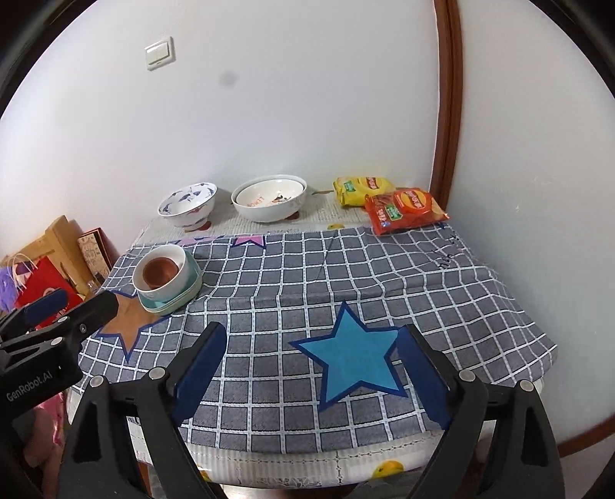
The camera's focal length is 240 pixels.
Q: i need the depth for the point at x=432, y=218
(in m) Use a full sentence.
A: The point at x=432, y=218 lies at roughly 0.501 metres from the camera.
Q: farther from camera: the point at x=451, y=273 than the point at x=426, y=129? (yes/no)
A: no
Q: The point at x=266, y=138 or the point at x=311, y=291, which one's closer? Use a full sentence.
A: Between the point at x=311, y=291 and the point at x=266, y=138, the one closer to the camera is the point at x=311, y=291.
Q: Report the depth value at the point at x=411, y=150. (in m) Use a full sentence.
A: The point at x=411, y=150 appears at a camera distance of 0.635 metres.
